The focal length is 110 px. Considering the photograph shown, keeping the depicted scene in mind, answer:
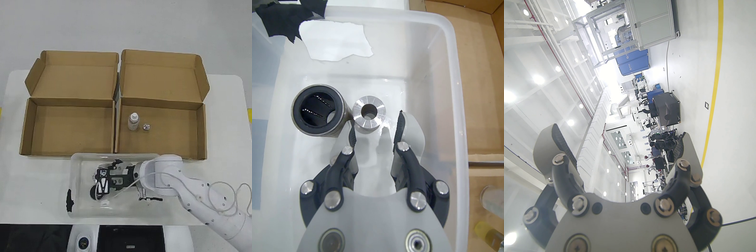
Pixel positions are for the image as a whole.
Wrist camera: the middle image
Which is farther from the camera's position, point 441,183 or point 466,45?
point 466,45

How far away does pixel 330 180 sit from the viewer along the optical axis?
69 millimetres

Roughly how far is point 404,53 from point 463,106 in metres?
0.096

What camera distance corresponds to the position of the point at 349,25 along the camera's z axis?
0.333 ft

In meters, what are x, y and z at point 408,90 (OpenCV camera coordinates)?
(0.049, -0.058, 0.183)

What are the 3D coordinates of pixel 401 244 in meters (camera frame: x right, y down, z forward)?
(0.009, 0.048, 0.044)

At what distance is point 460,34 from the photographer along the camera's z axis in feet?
0.655

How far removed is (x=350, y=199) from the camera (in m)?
0.059

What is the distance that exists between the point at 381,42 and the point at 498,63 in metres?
0.253

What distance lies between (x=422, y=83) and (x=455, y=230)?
143mm

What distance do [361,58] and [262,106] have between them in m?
0.143

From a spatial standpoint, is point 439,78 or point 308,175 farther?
point 308,175

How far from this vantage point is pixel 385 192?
0.169 meters

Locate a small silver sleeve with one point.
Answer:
(369,114)

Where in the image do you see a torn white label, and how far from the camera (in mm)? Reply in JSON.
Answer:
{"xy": [337, 40], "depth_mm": 118}

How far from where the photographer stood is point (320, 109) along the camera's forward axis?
0.463 feet

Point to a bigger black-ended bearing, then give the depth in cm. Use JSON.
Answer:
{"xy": [319, 109], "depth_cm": 14.0}

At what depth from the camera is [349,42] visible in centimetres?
12.1

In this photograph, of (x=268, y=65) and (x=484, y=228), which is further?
(x=484, y=228)

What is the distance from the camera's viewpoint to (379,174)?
0.172 m
